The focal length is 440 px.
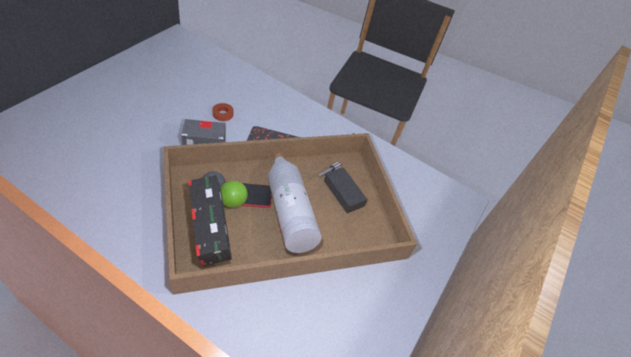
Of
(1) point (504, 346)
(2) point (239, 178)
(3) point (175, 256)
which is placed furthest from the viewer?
(2) point (239, 178)

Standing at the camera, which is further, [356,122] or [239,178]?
[356,122]

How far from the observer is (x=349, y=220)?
1224 millimetres

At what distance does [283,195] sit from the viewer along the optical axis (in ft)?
3.602

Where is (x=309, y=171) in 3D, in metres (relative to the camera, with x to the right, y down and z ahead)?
(-0.019, -0.021, 1.316)

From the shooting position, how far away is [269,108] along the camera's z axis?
57.85 inches

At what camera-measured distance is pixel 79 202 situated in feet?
3.706

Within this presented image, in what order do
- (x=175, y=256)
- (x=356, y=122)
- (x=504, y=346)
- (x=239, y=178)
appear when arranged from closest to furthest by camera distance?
(x=504, y=346) → (x=175, y=256) → (x=239, y=178) → (x=356, y=122)

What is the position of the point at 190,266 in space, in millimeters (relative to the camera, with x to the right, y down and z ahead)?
(-302, 212, 1062)

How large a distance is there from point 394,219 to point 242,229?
1.346 ft

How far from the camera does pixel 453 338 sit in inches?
31.92

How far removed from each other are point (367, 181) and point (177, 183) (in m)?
0.549

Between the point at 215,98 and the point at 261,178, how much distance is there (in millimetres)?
371

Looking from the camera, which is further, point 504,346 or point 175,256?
point 175,256

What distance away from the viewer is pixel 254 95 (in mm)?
1501

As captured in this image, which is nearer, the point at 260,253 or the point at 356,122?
the point at 260,253

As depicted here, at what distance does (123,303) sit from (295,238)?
1.502 feet

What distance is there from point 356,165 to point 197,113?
0.528 meters

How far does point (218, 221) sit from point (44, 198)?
1.579 ft

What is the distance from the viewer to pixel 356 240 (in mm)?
1186

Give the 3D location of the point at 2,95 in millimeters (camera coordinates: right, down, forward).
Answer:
(-890, -236, 1255)

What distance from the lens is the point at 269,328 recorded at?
1000 mm

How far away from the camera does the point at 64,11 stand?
1280 millimetres
